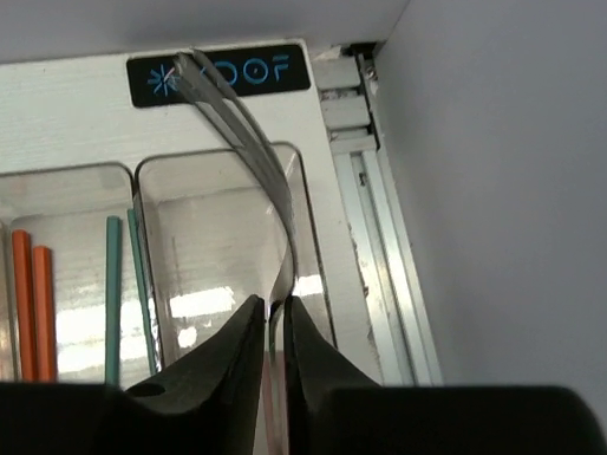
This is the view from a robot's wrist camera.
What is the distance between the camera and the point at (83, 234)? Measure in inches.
Relative to the camera, the point at (83, 234) sits at a depth of 10.0 inches.

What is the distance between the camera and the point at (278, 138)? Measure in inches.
The z-distance from the camera to the point at (278, 138) is 11.3 inches.

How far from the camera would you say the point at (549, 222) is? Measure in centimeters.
The estimated depth of the point at (549, 222) from the camera is 20.6 centimeters.

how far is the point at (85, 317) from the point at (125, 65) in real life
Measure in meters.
Going straight from the point at (125, 65) to the point at (85, 317) covers 0.151 meters.

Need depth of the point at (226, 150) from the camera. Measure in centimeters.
From where the picture was taken, the point at (226, 150) is about 22.3 centimeters away.

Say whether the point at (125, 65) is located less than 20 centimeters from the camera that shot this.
no

